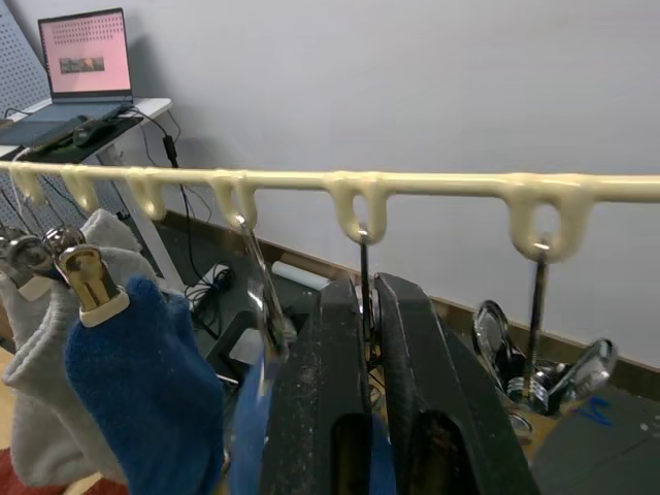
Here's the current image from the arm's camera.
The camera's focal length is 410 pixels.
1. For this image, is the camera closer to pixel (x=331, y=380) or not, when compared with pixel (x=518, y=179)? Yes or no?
yes
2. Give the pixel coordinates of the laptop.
(x=88, y=53)
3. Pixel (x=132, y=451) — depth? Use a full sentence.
The camera is separated from pixel (x=132, y=451) by 7.9 inches.
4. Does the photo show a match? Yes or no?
no
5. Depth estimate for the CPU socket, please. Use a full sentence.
I'd need a view that shows the CPU socket, and this one doesn't.
